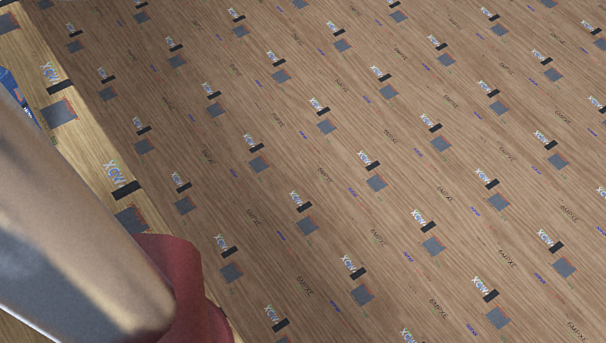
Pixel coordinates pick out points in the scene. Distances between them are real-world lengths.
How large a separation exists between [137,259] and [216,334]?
0.187 metres

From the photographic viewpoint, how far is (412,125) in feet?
4.973

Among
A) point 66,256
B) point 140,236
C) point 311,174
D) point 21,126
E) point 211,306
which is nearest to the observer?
point 21,126

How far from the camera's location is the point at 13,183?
0.858 feet

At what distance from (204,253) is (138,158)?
0.292 m

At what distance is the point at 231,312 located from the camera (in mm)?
1253

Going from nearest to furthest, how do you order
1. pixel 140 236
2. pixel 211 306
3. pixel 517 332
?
pixel 140 236, pixel 211 306, pixel 517 332

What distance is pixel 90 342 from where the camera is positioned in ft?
1.240

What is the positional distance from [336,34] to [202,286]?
1281 millimetres

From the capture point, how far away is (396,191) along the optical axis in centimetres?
141.3

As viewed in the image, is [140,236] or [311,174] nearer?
[140,236]

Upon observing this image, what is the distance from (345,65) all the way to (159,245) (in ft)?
3.986

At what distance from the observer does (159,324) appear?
1.369 feet

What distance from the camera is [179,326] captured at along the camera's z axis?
437 mm

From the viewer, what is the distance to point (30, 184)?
27.1cm

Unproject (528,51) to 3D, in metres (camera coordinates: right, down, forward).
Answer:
(0.588, -0.314, 1.657)

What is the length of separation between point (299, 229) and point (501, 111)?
0.589 meters

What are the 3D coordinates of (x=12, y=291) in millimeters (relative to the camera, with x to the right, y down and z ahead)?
(-140, 58, 305)

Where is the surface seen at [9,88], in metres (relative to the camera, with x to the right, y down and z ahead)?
(-0.267, -0.075, 0.578)

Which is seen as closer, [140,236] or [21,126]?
[21,126]

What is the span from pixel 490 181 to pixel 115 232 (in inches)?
47.31

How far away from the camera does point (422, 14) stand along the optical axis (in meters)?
1.724

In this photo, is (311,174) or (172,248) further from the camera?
(311,174)
